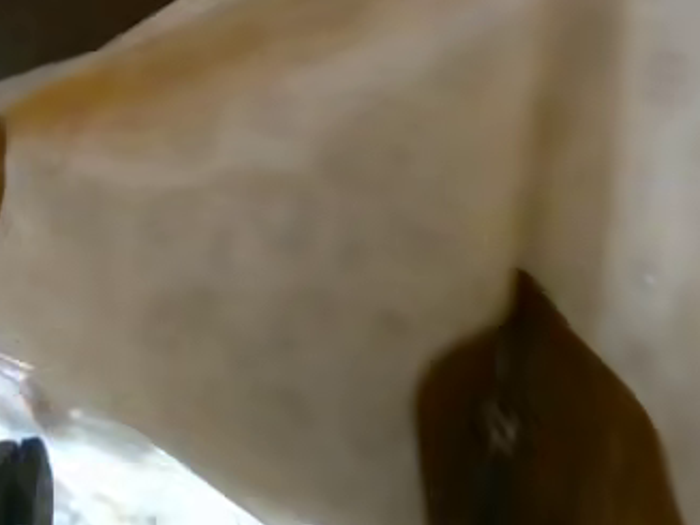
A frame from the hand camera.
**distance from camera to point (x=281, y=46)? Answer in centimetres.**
7.7 centimetres.

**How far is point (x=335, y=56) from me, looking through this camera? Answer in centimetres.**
7.6 centimetres.

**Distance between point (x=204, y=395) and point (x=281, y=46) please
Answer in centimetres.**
4.5 centimetres.

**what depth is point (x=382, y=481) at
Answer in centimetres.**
8.8 centimetres.

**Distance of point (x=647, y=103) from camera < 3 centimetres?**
No.

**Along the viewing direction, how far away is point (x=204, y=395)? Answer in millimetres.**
89 millimetres.

